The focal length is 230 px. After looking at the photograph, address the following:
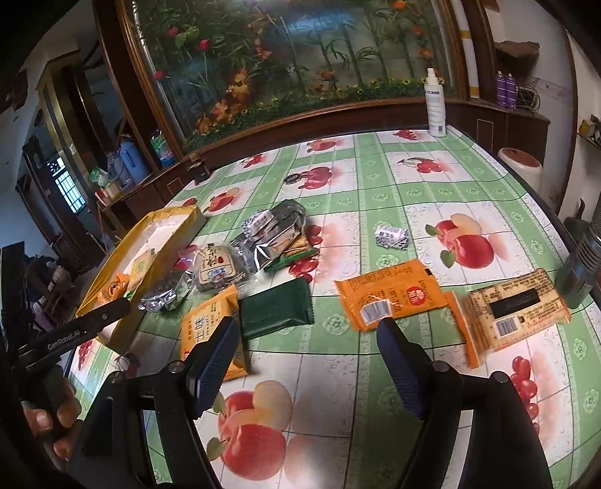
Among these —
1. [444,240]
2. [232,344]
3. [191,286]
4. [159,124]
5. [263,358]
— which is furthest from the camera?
[159,124]

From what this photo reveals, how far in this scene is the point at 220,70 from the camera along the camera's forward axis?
91.7 cm

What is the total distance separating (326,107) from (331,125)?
4.29 inches

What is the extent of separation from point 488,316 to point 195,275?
292 millimetres

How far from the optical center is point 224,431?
0.144 metres

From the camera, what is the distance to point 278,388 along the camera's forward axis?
6.49 inches

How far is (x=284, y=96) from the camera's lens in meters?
1.056

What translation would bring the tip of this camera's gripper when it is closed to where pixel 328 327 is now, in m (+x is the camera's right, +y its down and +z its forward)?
(0.017, 0.022, 0.065)

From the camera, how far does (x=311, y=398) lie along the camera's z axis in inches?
6.03

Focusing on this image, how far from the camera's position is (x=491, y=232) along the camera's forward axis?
0.209 meters

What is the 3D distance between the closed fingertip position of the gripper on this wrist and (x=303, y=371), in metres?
0.068

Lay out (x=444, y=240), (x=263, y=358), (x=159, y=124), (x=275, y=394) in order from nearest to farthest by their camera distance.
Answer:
1. (x=275, y=394)
2. (x=263, y=358)
3. (x=444, y=240)
4. (x=159, y=124)

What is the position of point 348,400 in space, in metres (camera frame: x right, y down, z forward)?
(0.030, 0.104, 0.145)

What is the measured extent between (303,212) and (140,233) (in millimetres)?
401

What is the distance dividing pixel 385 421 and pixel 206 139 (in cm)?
155.5

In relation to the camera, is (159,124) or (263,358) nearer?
(263,358)

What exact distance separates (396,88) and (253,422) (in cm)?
140.6

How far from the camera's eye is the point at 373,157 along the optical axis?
0.411 metres

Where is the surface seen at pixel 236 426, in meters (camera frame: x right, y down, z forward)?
(-0.058, 0.137, 0.146)

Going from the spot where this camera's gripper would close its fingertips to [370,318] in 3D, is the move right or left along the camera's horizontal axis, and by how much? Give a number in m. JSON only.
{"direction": "right", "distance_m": 0.049}

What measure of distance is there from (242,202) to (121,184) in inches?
65.48

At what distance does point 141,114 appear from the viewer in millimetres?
1069

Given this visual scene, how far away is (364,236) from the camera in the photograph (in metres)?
0.264

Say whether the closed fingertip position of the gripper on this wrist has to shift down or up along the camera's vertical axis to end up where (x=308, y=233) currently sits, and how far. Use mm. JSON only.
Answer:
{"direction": "up", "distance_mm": 69}

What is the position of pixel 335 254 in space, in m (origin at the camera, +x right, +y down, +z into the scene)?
(0.032, -0.005, 0.254)

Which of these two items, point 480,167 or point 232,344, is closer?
point 232,344

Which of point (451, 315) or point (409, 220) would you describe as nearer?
point (451, 315)
